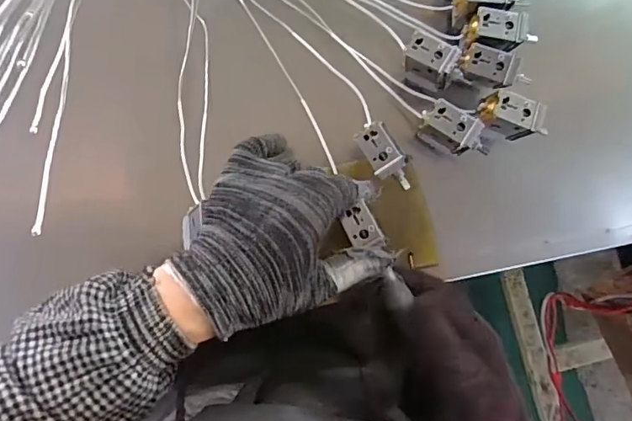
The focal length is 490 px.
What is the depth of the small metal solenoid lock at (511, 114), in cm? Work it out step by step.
Endpoints: (479, 102), (547, 132)
Physical span: about 5.6 cm
Span in pixels = sqrt((547 - 479)^2 + (132 - 102)^2) = 74 px
Depth = focal length * physical span / span in pixels = 490 * 5.6 / 74 = 37.1 cm
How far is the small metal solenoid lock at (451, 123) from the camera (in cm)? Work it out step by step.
Endpoints: (421, 117), (487, 151)
Physical span: about 5.6 cm
Span in pixels = sqrt((487 - 421)^2 + (151 - 117)^2) = 74 px
Depth = focal length * physical span / span in pixels = 490 * 5.6 / 74 = 37.1 cm
